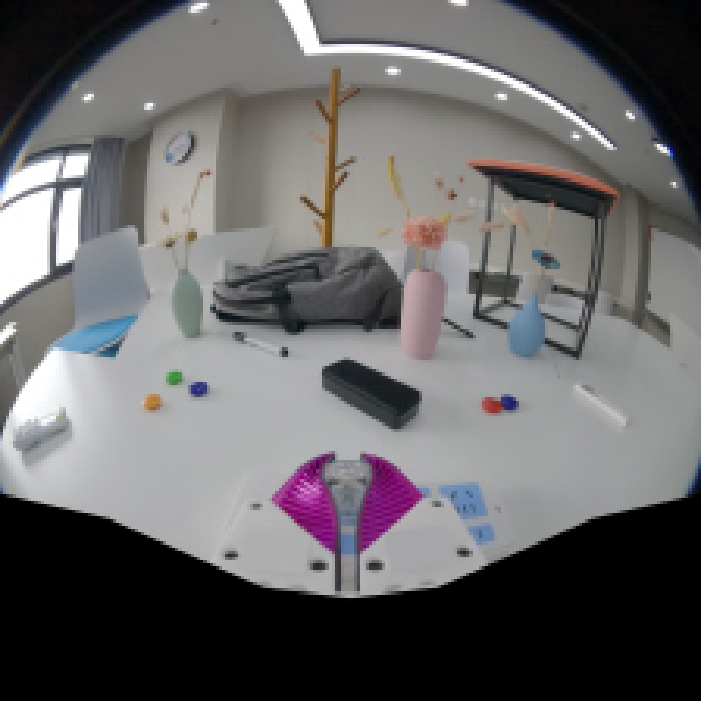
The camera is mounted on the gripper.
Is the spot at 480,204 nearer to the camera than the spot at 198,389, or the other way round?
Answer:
spot at 198,389
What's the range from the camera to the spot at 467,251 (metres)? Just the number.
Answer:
1.53
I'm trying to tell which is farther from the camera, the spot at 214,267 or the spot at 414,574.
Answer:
spot at 214,267
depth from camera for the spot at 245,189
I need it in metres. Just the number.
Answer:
2.33
